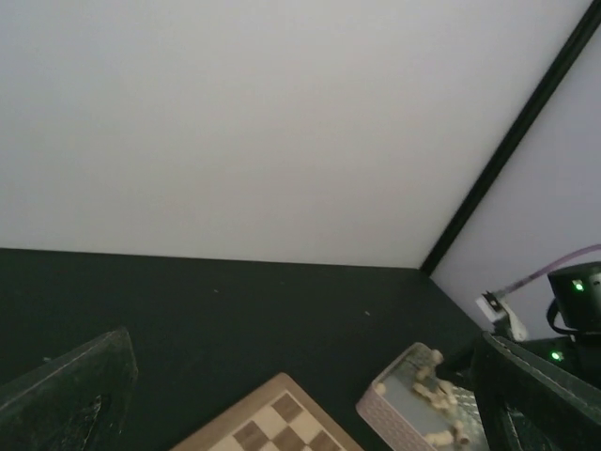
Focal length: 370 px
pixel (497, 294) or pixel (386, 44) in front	Pixel (497, 294)
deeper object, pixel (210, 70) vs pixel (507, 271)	Pixel (507, 271)
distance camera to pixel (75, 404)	2.9 inches
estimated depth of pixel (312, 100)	24.0 inches
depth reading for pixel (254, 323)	22.5 inches
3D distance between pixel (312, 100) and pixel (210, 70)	6.8 inches
